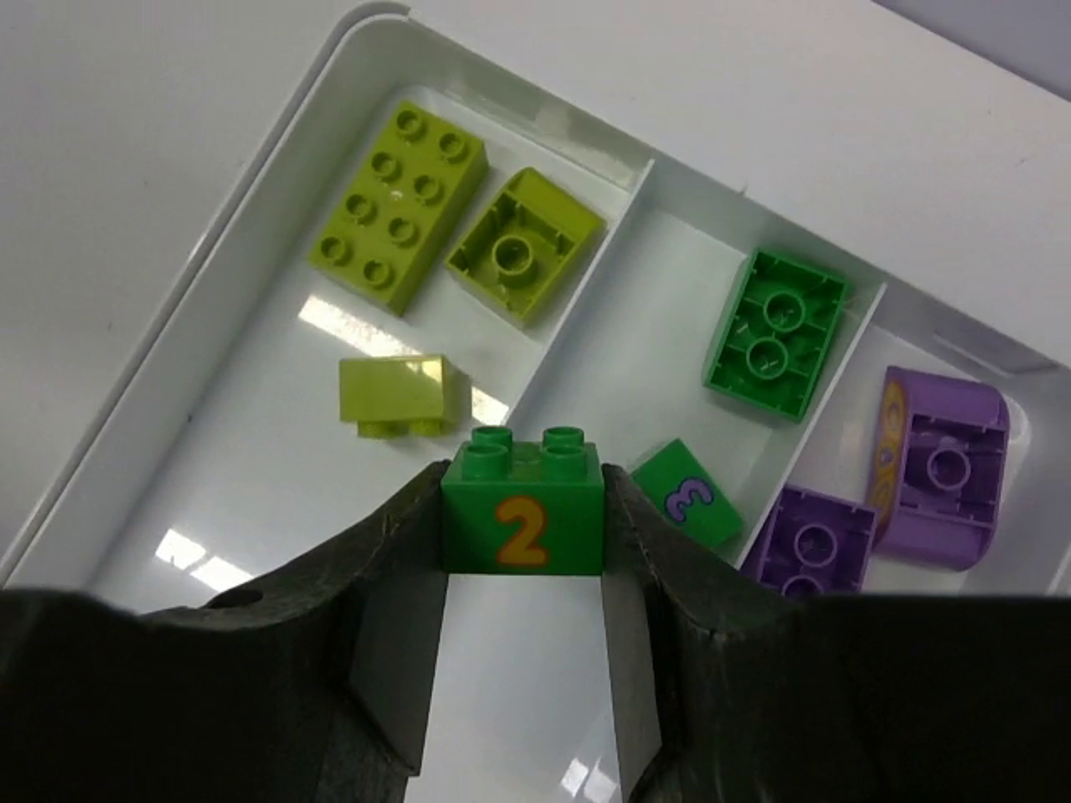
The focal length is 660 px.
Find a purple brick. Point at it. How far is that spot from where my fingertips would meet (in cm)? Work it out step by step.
Where the fingertips would meet: at (525, 479), depth ≈ 14.9 cm
Purple brick: at (812, 547), depth ≈ 20.0 cm
Forward = object depth − fingertip depth = 20.0 − 14.9 = 5.1 cm
Right of the fingertips ≈ 8.6 cm
Down from the fingertips ≈ 2.7 cm
Total distance = √(forward² + right² + down²) = √(5.1² + 8.6² + 2.7²) = 10.4 cm
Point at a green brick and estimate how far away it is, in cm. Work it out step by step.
Position in the image: (380, 241)
Opposite edges: (354, 288), (449, 124)
Size in the image = √((449 − 354)² + (288 − 124)²) = 190 px
Real size ≈ 6.2 cm
Depth = focal length × real size / size in the image = 660 × 6.2 / 190 = 21.5 cm
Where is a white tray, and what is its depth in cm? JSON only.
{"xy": [221, 467], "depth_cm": 22.7}
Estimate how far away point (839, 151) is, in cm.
23.9
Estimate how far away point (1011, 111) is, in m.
0.240
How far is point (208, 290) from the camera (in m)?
0.204
